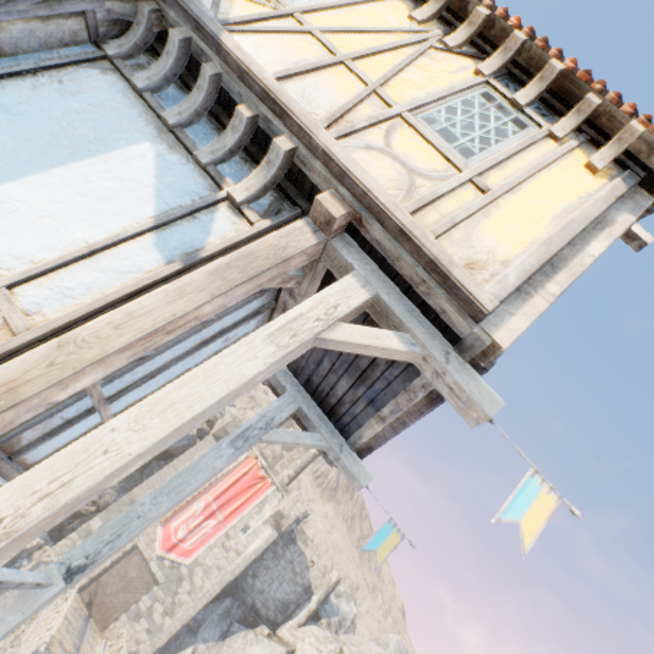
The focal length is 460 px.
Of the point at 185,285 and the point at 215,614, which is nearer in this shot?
the point at 185,285

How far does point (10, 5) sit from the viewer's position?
3.59 m

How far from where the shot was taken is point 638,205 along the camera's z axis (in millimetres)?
4518

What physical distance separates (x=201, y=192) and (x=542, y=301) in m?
2.86

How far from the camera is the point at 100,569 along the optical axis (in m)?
31.4

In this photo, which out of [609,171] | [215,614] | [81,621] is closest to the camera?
[609,171]

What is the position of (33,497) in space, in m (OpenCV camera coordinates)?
(-1.45, 0.83, 2.39)

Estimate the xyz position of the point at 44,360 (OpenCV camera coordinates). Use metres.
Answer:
(-1.61, 0.18, 2.67)

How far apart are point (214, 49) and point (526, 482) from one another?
14.1 ft

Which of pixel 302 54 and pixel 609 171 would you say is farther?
pixel 609 171

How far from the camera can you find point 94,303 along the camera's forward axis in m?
3.06

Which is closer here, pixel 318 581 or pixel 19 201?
pixel 19 201

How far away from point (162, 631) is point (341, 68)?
36.7m

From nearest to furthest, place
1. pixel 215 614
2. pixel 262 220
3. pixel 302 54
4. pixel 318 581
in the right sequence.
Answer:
pixel 262 220 → pixel 302 54 → pixel 215 614 → pixel 318 581

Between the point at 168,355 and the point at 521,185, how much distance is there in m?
3.60

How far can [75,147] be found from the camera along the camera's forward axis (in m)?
3.64

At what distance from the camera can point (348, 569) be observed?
260ft

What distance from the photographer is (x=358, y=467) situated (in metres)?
5.73

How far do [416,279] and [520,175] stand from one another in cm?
159

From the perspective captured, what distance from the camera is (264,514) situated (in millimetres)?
36148

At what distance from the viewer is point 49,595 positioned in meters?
4.44

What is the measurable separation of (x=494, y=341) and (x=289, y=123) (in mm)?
2341

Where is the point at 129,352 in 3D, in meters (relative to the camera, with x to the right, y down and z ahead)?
(-1.24, 0.15, 2.93)
